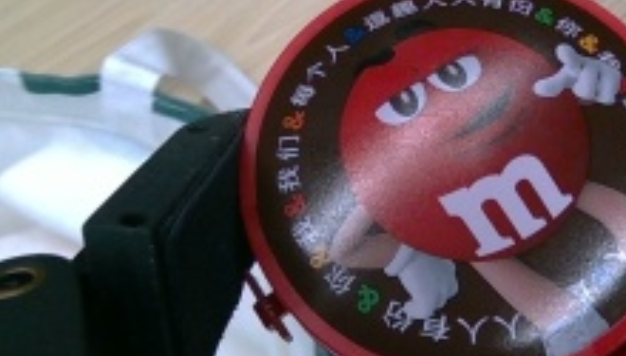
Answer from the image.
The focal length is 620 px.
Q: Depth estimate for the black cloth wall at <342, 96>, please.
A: Not in frame
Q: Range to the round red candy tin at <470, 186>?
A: Approx. 8 centimeters
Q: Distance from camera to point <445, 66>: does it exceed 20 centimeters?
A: No
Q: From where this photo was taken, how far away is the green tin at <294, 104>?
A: Not in frame
